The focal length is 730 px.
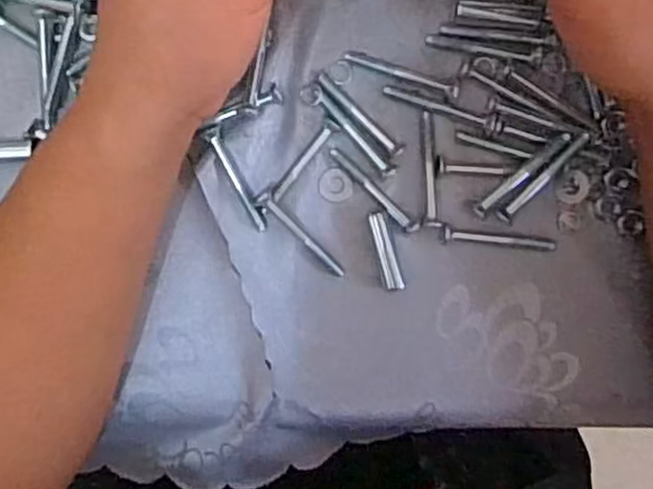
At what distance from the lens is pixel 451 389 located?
373 mm

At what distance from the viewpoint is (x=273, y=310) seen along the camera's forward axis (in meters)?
0.362

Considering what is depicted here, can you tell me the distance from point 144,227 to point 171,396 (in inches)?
4.09

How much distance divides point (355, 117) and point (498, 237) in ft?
0.301

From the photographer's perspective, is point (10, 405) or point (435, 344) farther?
point (435, 344)

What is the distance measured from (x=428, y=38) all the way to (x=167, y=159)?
14.5cm

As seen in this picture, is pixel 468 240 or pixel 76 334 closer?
pixel 76 334

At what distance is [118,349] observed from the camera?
332 millimetres

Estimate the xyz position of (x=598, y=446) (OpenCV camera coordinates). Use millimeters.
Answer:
(439, 327, 1211)

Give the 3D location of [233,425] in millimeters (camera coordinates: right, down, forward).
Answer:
(-47, 91, 370)

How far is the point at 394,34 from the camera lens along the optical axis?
1.170 feet

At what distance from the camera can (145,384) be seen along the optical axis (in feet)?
1.204

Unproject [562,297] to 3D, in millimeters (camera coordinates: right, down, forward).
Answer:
(117, 26, 370)

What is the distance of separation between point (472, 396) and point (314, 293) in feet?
0.315

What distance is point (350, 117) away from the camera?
355 mm

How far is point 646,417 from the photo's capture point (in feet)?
1.226

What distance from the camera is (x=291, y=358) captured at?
1.201 feet

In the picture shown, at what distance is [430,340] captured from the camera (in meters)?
0.370

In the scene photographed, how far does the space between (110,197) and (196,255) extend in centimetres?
8.1

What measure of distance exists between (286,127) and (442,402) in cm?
15.8

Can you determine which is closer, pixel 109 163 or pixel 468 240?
pixel 109 163
